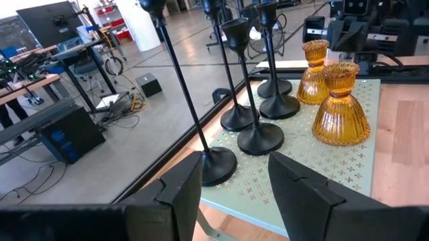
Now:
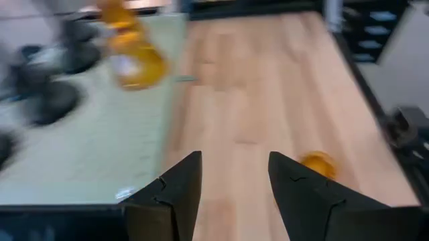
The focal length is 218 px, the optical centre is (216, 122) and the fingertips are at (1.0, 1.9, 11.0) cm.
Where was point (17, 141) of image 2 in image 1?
[236, 162]
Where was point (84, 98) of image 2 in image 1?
[285, 141]
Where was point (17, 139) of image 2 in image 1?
[236, 160]
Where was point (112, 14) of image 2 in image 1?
[343, 81]
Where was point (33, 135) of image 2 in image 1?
[247, 161]
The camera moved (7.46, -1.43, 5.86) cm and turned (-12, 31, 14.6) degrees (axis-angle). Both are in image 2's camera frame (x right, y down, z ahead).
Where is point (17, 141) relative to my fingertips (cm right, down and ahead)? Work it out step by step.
In image 1: (236, 162)
Lens distortion: small
Without the rotation = (236, 162) rotated by (12, -31, -14.6) degrees = (117, 126)
Parallax in x = 117 − 17 = 100 px
Pixels from centre = 117 − 216 = -99 px
Depth = (focal length × move right − pixels from centre × move ahead) ÷ parallax = (218 × 7.46 − (-99) × 5.86) ÷ 100 = (1626.28 − (-580.14)) ÷ 100 = 2206.42 ÷ 100 = 22.1 cm
Right of the camera ≈ -20.5 cm
Down from the camera ≈ 2.0 cm
Offset = (right, down, depth) − fingertips = (-20.5, 2.0, 22.1) − (1.0, 1.9, 11.0) = (-21.5, 0.1, 11.1) cm
Is that point where the fingertips would close? no
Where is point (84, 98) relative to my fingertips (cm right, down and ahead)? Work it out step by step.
In image 1: (285, 141)
Lens distortion: small
Without the rotation = (285, 141) rotated by (12, -31, -14.6) degrees = (161, 92)
Parallax in x = 161 − 84 = 77 px
Pixels from centre = 161 − 216 = -55 px
Depth = (focal length × move right − pixels from centre × move ahead) ÷ parallax = (218 × 7.46 − (-55) × 5.86) ÷ 77 = (1626.28 − (-322.3)) ÷ 77 = 1948.58 ÷ 77 = 25.3 cm
Right of the camera = (x − centre x) × depth ÷ focal length = (84 − 216) × 25.3 ÷ 218 = -15.3 cm
Down from the camera = (y − centre y) × depth ÷ focal length = (98 − 122) × 25.3 ÷ 218 = -2.8 cm
Offset = (right, down, depth) − fingertips = (-15.3, -2.8, 25.3) − (1.0, 1.9, 11.0) = (-16.3, -4.7, 14.3) cm
Is that point where the fingertips would close? no
